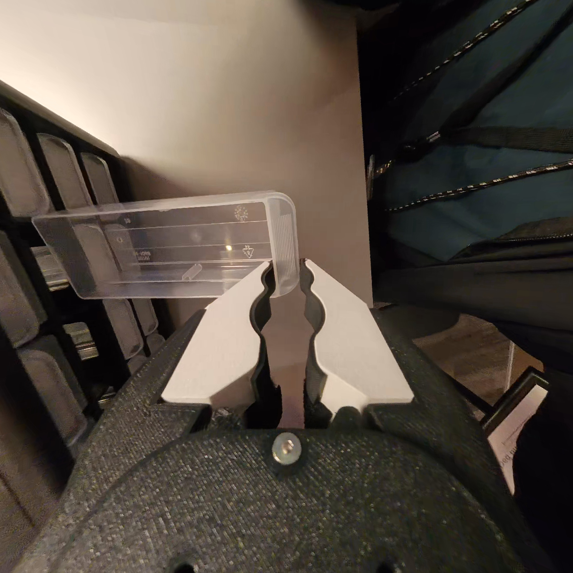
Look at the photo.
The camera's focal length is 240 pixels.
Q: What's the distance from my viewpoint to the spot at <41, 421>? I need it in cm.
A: Around 10.9 centimeters.
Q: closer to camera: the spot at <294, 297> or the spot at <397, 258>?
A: That's the spot at <294, 297>.
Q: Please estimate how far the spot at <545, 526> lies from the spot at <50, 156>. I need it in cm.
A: I get 53.7 centimeters.
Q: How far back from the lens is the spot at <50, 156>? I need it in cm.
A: It's 16.1 centimeters away.
